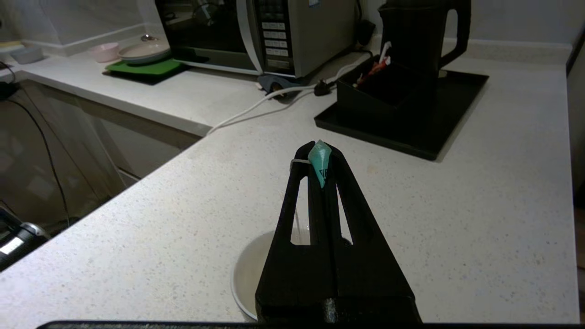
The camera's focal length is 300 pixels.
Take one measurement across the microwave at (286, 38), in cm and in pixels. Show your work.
Actual size ≈ 56.9 cm
Opposite edges: (167, 38), (353, 38)
Size in pixels = 353 - 167 = 186 px
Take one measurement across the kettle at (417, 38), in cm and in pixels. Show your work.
Actual size ≈ 18.3 cm
Opposite edges: (382, 38), (468, 38)
Size in pixels = 468 - 382 = 86 px
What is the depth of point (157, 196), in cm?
48.4
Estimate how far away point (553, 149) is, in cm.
48.0
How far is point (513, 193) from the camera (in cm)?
41.6
